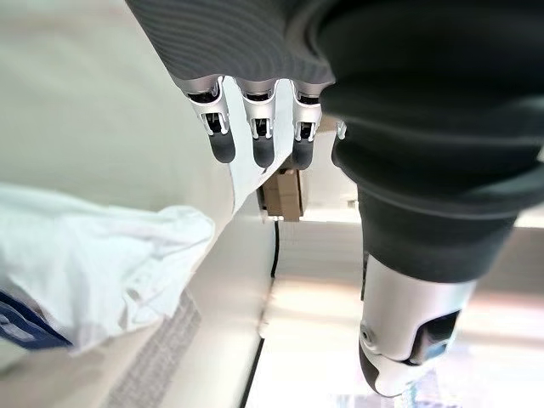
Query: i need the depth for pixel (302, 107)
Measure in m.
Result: That's 0.142m.
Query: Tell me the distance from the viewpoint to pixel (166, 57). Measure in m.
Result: Estimated at 0.079m.
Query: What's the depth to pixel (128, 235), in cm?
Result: Depth: 29.7cm.
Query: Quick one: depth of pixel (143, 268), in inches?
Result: Somewhere near 12.8in.
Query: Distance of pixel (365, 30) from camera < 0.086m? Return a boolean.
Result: True
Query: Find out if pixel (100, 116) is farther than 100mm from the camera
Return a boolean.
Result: True
